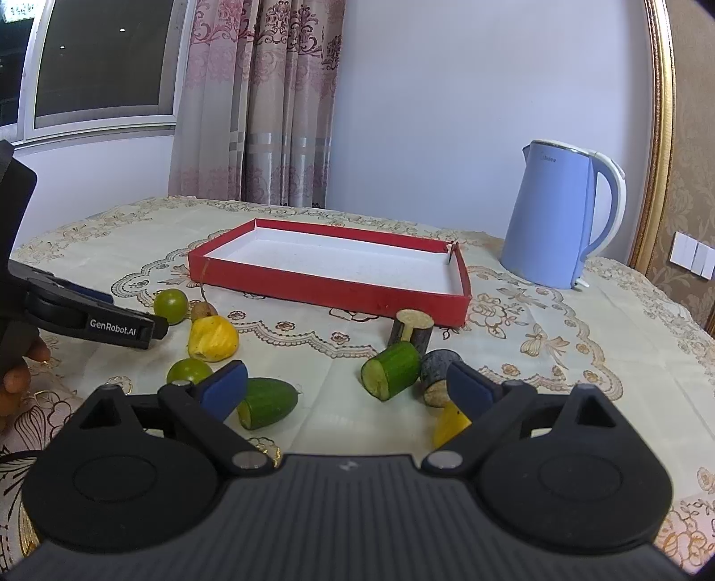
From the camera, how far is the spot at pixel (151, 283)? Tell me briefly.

35.5 centimeters or so.

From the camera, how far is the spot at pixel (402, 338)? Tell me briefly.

26.8 centimeters or so.

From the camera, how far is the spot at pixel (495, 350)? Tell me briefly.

29.5 centimeters or so.

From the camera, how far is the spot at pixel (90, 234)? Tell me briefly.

49.4 centimeters or so.

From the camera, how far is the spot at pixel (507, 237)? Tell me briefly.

53.0 centimeters or so.

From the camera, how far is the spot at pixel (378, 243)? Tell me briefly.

49.7 centimeters or so.

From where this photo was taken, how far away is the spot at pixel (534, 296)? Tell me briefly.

Estimated at 42.7 centimeters.

